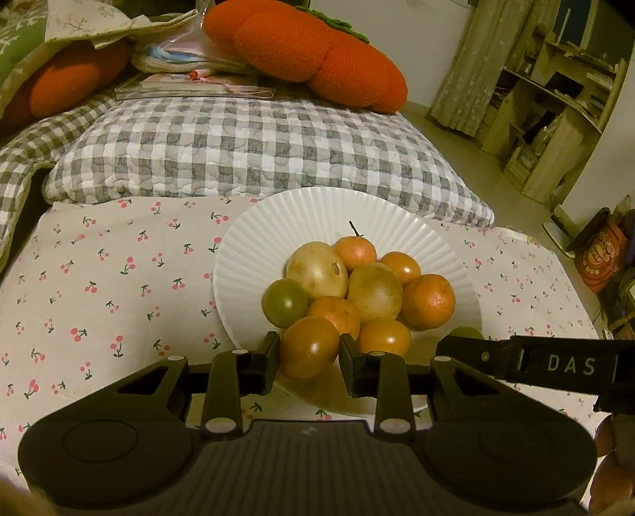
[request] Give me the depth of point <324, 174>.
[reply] 31 cm
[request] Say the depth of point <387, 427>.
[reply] 6 cm
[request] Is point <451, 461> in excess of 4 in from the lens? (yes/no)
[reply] No
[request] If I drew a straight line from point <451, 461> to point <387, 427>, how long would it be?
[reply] 2 cm
